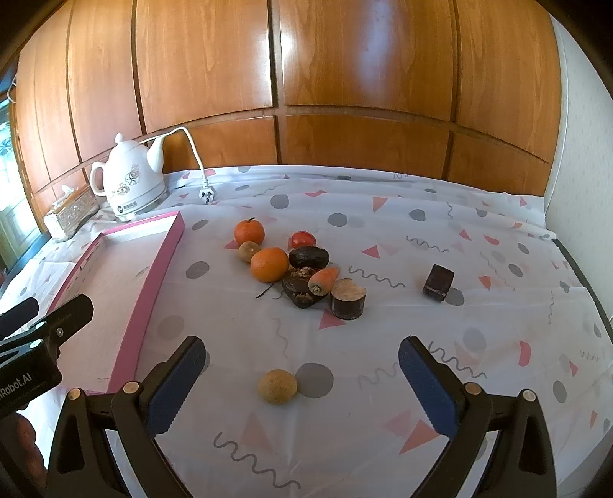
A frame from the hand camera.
**Question:** Find the depth of the spot at 290,444.
**Answer:** 12.6 cm

**Question:** Find the depth of the cloth at pixel 479,268.
**Answer:** 25.7 cm

**Question:** Find the depth of the tan fruit at pixel 277,386.
**Answer:** 14.4 cm

**Question:** Find the depth of the spot at 305,311.
**Answer:** 21.9 cm

**Question:** Find the depth of the spot at 416,231.
**Answer:** 32.4 cm

**Question:** Find the depth of the spot at 370,167.
**Answer:** 46.4 cm

